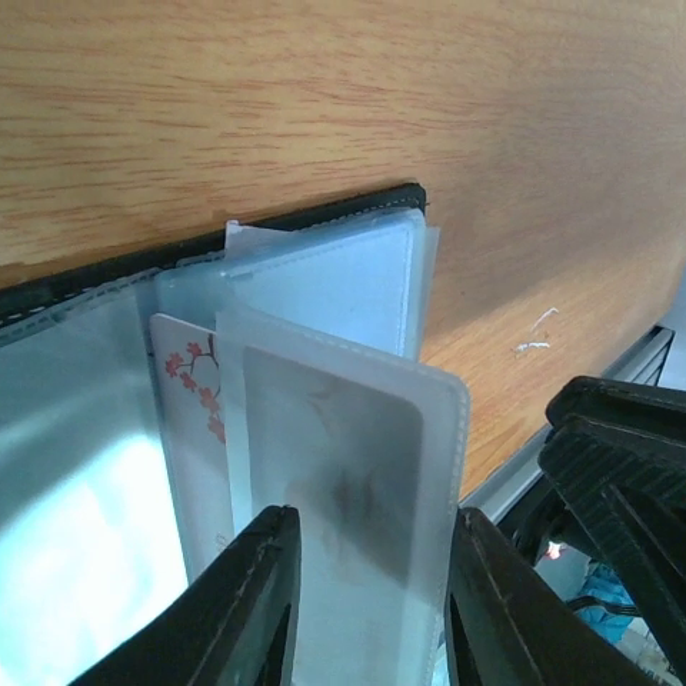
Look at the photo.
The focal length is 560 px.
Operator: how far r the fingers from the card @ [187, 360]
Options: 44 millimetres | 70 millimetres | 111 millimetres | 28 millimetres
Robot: 44 millimetres
